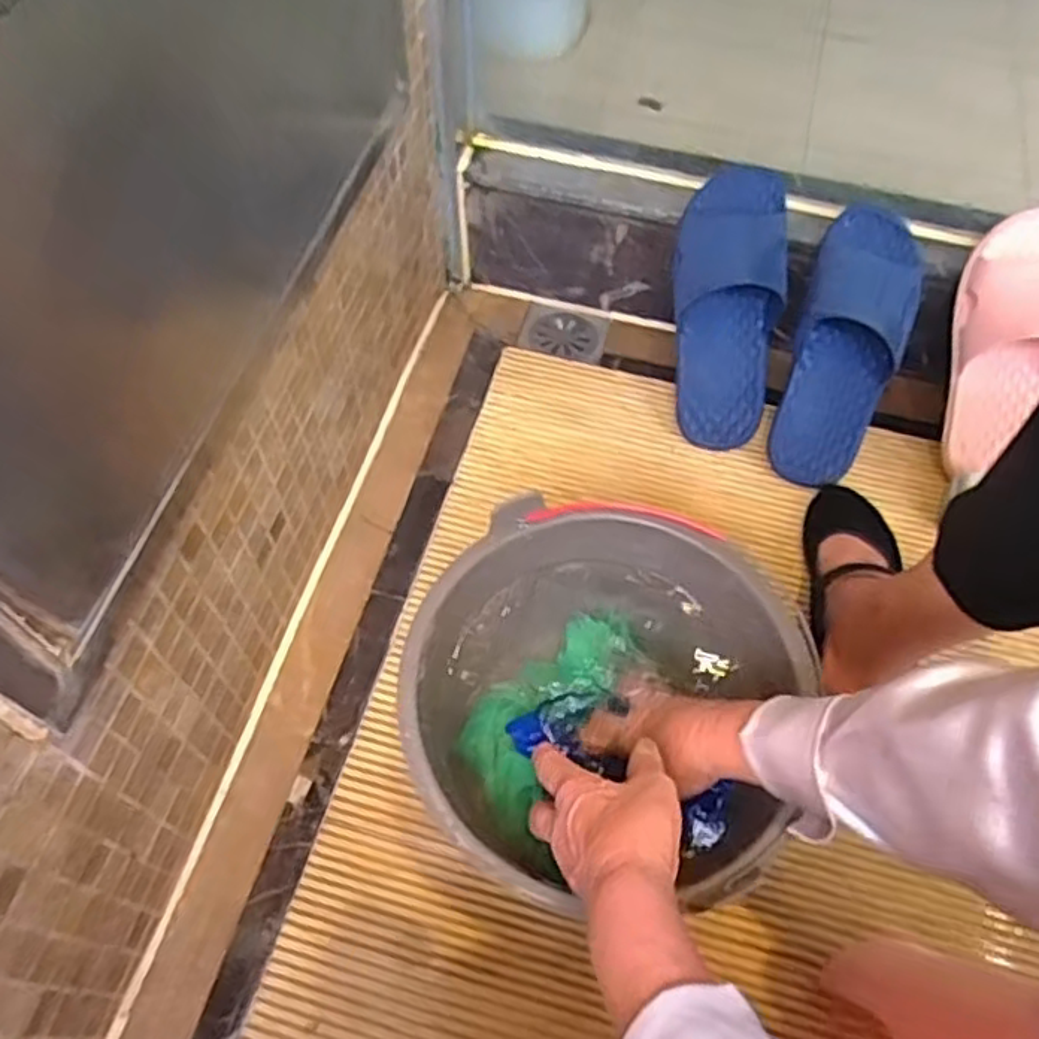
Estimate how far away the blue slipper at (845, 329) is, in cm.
86.0
